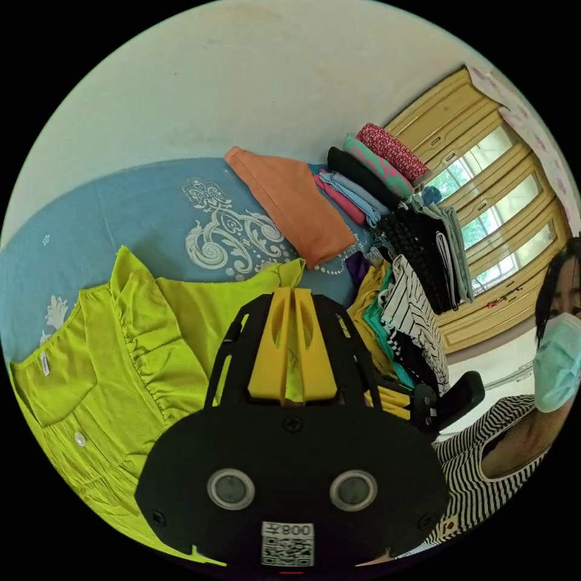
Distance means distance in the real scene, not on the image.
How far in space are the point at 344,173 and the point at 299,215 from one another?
49.7 centimetres

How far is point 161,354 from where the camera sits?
165 mm

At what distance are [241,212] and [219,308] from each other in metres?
0.255

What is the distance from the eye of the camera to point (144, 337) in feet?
0.519

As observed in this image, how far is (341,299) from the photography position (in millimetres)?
438

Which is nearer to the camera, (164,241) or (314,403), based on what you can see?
(314,403)

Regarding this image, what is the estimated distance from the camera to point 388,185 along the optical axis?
1.851 feet

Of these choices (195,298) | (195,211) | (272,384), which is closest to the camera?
(272,384)

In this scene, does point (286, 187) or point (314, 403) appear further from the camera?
point (286, 187)

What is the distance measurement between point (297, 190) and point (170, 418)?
0.552 metres

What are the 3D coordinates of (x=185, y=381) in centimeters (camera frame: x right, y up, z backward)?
(-13.2, -10.6, -17.0)

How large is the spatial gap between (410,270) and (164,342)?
55.8cm

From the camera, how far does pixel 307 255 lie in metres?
0.392

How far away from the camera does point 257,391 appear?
0.061 m

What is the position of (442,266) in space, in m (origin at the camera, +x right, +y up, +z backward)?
(0.556, 0.108, -0.473)

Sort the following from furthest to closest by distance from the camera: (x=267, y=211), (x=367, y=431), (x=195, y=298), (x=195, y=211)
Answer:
1. (x=267, y=211)
2. (x=195, y=211)
3. (x=195, y=298)
4. (x=367, y=431)

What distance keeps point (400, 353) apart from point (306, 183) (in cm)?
53.2

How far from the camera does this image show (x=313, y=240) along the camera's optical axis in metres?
0.400

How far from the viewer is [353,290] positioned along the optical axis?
1.604 ft

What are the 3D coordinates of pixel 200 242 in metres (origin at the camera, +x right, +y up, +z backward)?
(-0.170, 0.100, -0.281)

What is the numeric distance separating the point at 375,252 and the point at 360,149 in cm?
45.7

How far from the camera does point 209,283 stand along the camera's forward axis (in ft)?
0.804
